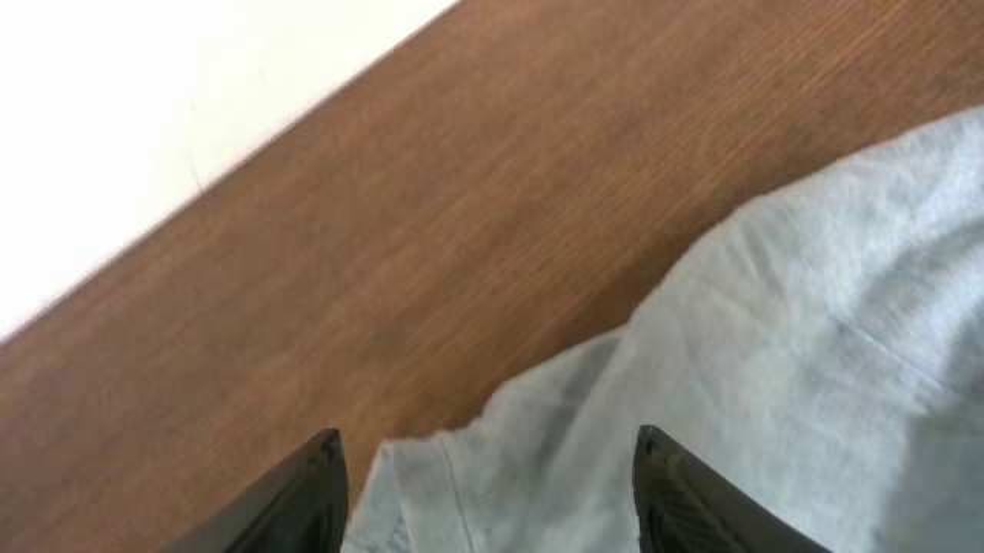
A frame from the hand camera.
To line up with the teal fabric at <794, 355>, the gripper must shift right.
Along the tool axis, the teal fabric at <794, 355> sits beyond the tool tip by 4.2 cm.
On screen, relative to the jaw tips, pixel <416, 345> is higher.
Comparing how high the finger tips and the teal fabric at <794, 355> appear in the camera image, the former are lower.
